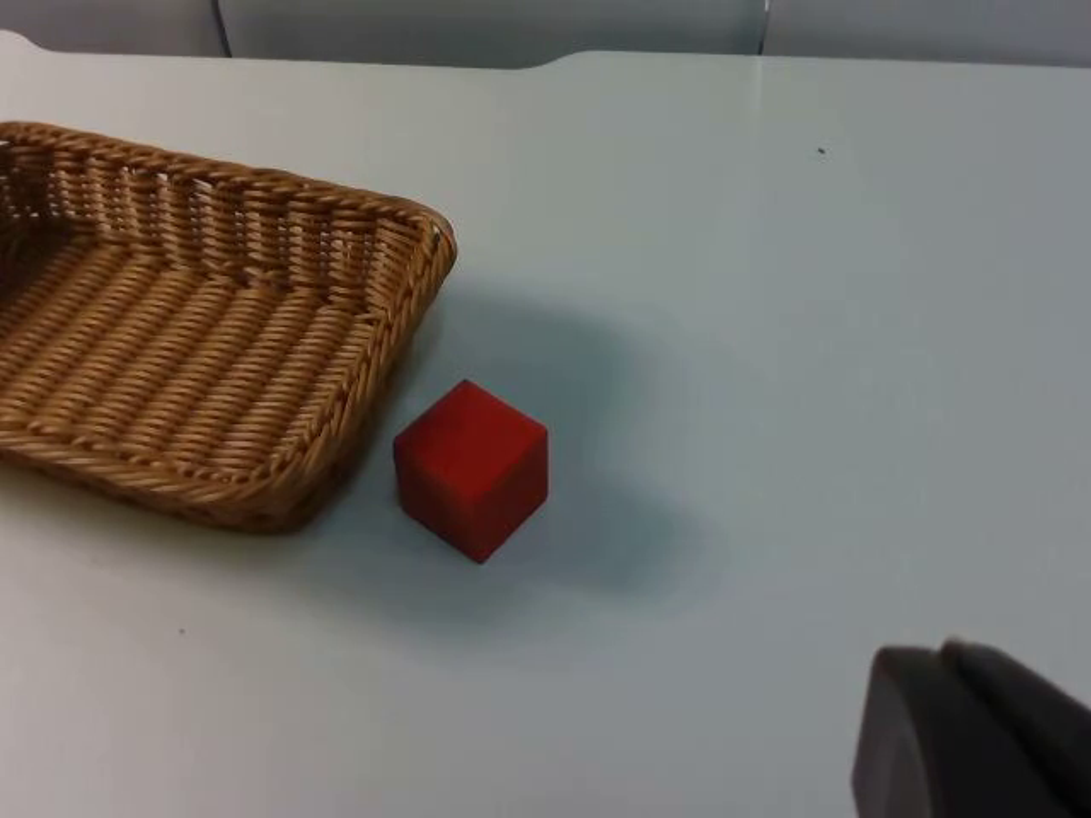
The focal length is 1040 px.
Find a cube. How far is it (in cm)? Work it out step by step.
Position in the image: (473, 469)
Edge pixels: (410, 425), (535, 512)
Size in the image = sqrt((535 - 410)^2 + (512 - 425)^2) = 152 px
True size ≈ 6.9 cm
Distance = focal length * true size / size in the image = 1040 * 6.9 / 152 = 47.2 cm
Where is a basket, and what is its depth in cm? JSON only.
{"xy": [258, 212], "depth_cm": 54.4}
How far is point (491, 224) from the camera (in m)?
0.618
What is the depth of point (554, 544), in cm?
46.3
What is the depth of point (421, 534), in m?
0.467
